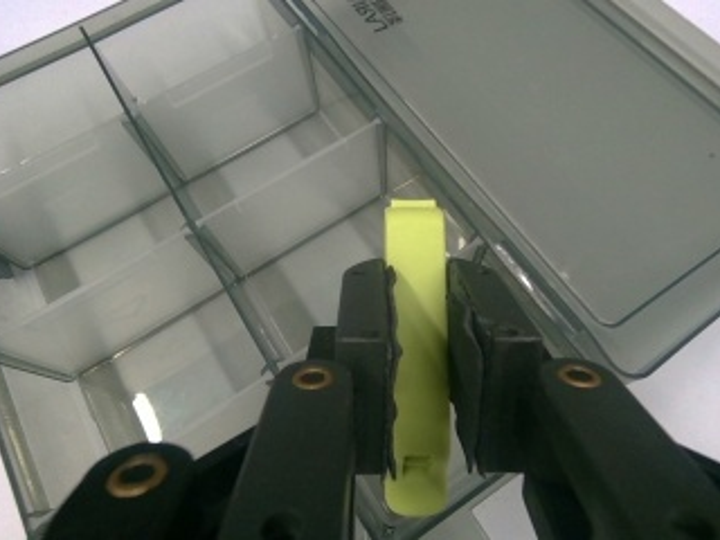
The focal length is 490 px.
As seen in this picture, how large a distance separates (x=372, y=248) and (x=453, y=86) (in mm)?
76

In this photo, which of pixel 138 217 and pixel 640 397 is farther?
pixel 138 217

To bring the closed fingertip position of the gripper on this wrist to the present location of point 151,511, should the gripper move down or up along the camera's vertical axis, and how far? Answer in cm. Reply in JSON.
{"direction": "down", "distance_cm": 1.9}

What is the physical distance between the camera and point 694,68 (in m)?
0.19

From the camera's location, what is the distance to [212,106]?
16.8cm

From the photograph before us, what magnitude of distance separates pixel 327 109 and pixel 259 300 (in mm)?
82

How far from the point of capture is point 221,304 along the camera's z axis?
17.1cm

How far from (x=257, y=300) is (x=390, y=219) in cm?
9.4

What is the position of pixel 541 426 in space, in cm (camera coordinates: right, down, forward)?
(2.5, 2.2, 6.7)

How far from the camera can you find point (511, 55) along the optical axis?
199mm

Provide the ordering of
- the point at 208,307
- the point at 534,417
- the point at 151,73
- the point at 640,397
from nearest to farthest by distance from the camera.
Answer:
the point at 534,417 → the point at 640,397 → the point at 208,307 → the point at 151,73

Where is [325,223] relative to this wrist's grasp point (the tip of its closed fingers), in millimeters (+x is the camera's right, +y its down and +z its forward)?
(-24, -23, 64)

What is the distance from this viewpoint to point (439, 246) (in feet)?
0.29

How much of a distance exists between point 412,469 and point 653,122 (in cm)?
16.8

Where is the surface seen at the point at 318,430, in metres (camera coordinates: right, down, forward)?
(-0.005, 0.019, 0.057)

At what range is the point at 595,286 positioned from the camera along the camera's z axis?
16.1 cm

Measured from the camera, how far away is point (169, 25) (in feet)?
0.60

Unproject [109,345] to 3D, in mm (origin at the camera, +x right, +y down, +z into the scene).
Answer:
(-82, 25, 161)

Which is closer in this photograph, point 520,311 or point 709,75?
point 520,311

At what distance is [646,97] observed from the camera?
0.615ft

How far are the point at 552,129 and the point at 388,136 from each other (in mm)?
76

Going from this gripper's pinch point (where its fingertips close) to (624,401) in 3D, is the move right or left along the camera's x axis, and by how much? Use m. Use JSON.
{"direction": "right", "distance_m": 0.022}

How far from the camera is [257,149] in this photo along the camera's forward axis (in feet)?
0.64

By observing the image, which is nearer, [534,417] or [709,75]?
[534,417]

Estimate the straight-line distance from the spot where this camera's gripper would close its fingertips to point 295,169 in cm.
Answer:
5.5

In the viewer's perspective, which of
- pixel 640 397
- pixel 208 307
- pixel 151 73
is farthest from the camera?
pixel 151 73

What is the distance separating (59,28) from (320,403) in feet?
0.83
